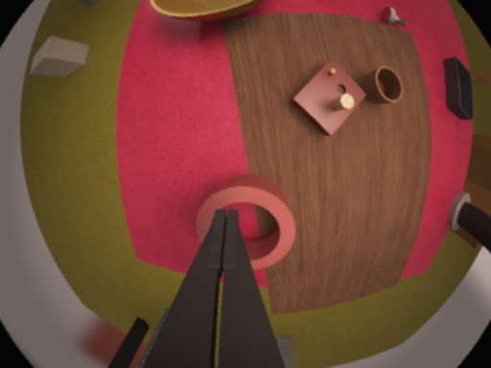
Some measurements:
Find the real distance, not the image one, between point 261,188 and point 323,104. About 4.2 inches.
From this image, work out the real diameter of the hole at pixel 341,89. About 0.4 inches.
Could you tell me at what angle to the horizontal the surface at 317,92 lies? About 0 degrees.
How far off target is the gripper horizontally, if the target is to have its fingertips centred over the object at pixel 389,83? About 8.0 inches.
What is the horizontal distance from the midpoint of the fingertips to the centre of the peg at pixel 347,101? About 5.0 inches.
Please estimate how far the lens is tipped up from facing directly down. About 18 degrees.
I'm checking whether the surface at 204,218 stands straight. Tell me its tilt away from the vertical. About 90 degrees.
